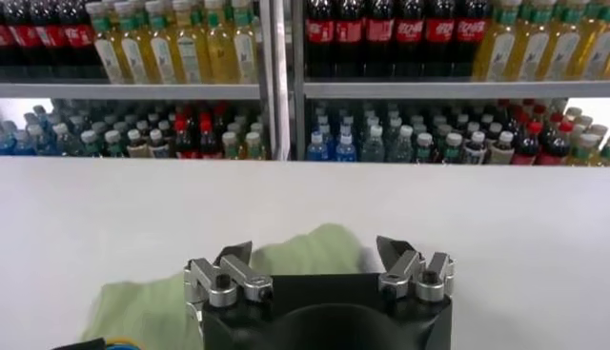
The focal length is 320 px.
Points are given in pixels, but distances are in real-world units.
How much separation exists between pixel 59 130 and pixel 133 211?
902 mm

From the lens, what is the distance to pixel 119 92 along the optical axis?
835mm

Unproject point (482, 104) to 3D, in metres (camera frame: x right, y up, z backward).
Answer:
(0.566, 0.243, -1.023)

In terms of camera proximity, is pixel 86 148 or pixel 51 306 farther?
pixel 86 148

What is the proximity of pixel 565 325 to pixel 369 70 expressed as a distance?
72.5cm

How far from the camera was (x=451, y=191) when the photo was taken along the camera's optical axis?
29.3 centimetres

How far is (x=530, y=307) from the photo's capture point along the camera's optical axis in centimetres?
19.3

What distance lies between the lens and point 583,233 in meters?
0.25

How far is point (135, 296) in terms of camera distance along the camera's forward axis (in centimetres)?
20.2

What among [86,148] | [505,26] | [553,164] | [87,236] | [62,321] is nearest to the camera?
[62,321]

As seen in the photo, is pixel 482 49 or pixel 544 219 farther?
pixel 482 49

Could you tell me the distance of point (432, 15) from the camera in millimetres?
733

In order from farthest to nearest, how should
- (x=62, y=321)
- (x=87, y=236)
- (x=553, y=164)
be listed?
(x=553, y=164) > (x=87, y=236) > (x=62, y=321)

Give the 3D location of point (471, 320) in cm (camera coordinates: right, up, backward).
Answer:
(9.7, -8.5, -18.6)

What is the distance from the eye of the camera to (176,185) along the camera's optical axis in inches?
11.97

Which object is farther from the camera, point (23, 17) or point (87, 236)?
point (23, 17)

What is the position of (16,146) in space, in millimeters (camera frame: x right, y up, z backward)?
(-893, 97, -960)

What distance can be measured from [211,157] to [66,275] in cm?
73.4

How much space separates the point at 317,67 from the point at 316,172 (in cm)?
56.0

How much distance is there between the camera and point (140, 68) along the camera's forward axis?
828 mm

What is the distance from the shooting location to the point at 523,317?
188mm

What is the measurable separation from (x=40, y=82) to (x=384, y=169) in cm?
100.4

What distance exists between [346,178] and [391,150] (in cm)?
63.4
